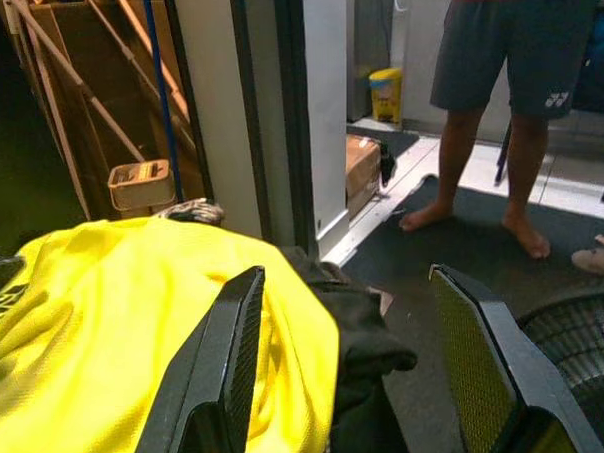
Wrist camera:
Question: Can you tell how far the point at (64, 367) is from the camera?
[1] 0.055 m
[2] 0.107 m
[3] 0.206 m
[4] 0.397 m
Answer: [3] 0.206 m

Question: Tell me how far into the scene the point at (337, 40) sits, measured from the camera.
[1] 1.949 m
[2] 7.026 m
[3] 3.700 m
[4] 1.026 m
Answer: [4] 1.026 m

Question: camera to the point at (205, 86) distance pls
[1] 0.573 m
[2] 0.336 m
[3] 0.197 m
[4] 0.977 m
Answer: [4] 0.977 m

Question: Which has the lower depth value, the point at (12, 243) or the point at (143, 188)?
[1] the point at (12, 243)
[2] the point at (143, 188)
Answer: [1] the point at (12, 243)

Question: Is the point at (14, 389) more distant from the camera than 0.29 m?
[1] No
[2] Yes
Answer: [1] No

Question: What depth does the camera see the point at (56, 333) at?
[1] 0.482 m
[2] 0.220 m
Answer: [2] 0.220 m

